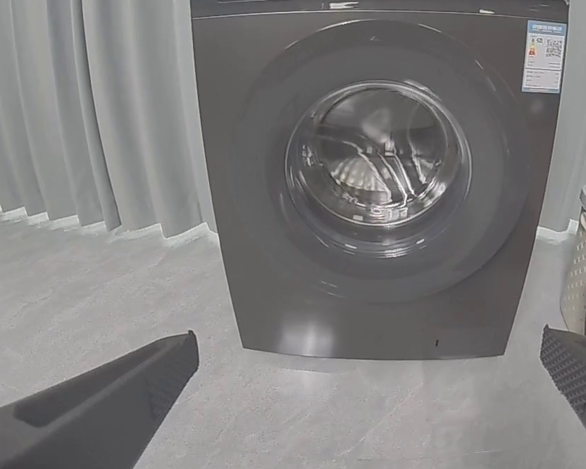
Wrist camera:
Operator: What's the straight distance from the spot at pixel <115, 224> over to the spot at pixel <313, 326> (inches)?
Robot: Close to 37.9 in.
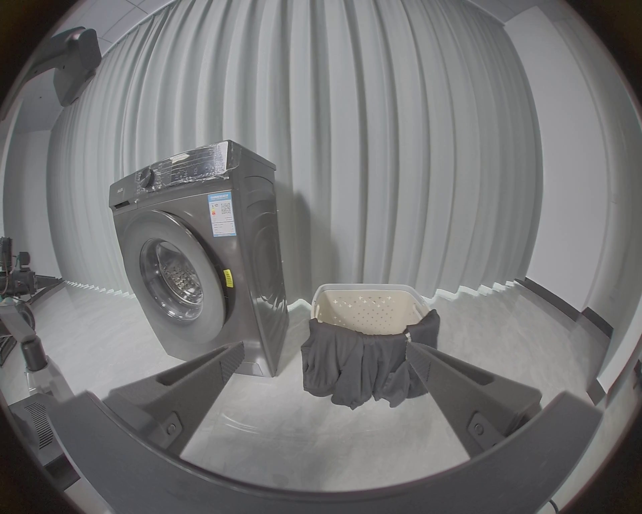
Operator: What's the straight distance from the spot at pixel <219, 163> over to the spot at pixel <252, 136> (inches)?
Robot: Close to 25.7 in.
